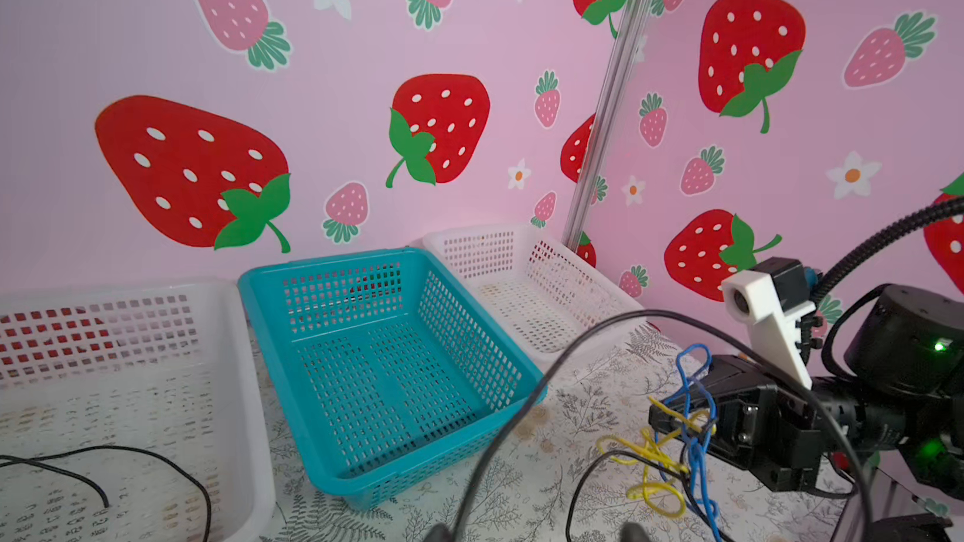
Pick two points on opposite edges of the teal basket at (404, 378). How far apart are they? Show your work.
Physical size ≈ 25.7 cm
Edges: (280, 401), (491, 319)
Size in the image = sqrt((491 - 280)^2 + (401 - 319)^2) = 226 px
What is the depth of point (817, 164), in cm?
62.1
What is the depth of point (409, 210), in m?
0.698
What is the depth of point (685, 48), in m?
0.726
